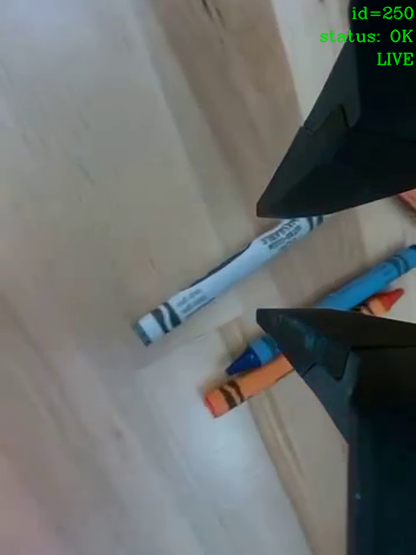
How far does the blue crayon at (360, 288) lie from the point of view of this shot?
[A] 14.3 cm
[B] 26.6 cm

A

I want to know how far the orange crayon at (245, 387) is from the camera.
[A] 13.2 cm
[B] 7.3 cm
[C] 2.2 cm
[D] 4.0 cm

A

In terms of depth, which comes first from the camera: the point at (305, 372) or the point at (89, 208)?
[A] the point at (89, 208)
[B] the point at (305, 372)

B

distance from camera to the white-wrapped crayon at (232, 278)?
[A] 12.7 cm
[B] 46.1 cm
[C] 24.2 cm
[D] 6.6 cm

A

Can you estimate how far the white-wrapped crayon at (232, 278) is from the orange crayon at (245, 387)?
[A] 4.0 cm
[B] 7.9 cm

A

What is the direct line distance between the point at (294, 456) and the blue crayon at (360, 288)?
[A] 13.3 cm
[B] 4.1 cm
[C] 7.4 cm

C

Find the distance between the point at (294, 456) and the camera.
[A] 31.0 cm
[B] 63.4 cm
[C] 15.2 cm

C

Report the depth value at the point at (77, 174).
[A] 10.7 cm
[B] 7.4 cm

A

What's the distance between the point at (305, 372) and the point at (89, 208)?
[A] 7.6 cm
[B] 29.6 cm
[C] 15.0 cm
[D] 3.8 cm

A

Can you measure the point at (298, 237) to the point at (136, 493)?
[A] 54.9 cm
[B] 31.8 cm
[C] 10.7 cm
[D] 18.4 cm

C

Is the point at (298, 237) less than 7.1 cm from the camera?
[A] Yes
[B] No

B

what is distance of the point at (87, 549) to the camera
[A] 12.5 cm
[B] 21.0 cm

A

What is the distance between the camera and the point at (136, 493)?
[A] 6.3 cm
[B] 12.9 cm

B

